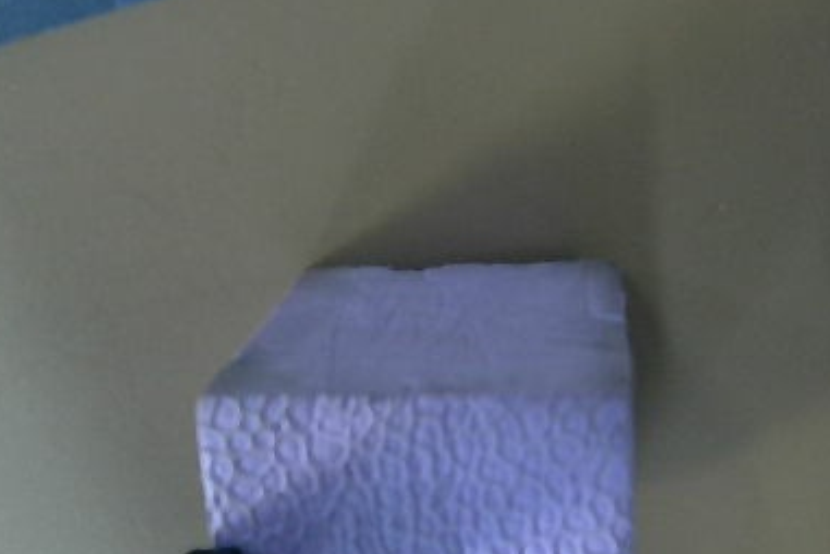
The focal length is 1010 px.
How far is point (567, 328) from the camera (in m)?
0.16
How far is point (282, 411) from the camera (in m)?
0.14
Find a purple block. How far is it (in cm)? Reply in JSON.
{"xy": [423, 502], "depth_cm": 13.8}
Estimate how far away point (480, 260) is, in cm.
19.0
